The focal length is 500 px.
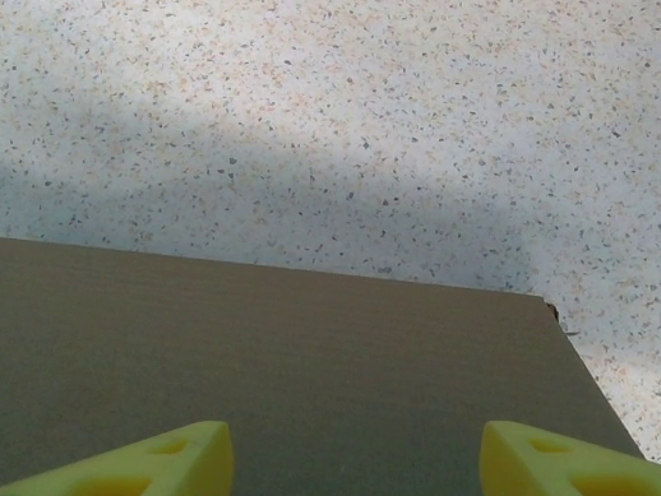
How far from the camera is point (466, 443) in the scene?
11.5 cm

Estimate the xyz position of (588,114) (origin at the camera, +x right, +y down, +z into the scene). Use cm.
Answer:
(15.2, -7.9, 28.8)

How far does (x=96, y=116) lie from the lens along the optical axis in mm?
305

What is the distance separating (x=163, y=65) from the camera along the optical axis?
0.31m

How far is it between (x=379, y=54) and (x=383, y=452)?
0.830 ft

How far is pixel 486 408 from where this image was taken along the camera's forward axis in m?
0.13

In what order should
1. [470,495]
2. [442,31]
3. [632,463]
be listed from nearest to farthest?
[632,463] → [470,495] → [442,31]

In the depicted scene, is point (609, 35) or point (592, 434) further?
point (609, 35)

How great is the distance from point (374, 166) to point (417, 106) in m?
0.04

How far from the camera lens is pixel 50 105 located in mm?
308

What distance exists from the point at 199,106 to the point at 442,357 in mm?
223

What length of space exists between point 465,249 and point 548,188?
2.37 inches

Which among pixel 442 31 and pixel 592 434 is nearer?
pixel 592 434

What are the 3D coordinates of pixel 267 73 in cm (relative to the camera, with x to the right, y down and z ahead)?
(-3.8, -10.5, 30.4)

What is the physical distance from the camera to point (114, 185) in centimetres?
29.5

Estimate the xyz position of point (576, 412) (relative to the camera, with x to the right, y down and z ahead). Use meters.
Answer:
(0.065, 0.044, 0.129)

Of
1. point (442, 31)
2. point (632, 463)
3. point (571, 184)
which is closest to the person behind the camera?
point (632, 463)

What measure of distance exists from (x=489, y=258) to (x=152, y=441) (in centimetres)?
22.8

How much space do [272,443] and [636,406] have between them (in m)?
0.23

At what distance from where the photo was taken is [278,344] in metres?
0.15

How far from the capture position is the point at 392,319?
174 millimetres

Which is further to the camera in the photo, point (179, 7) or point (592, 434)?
point (179, 7)

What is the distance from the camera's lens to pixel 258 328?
0.533 ft
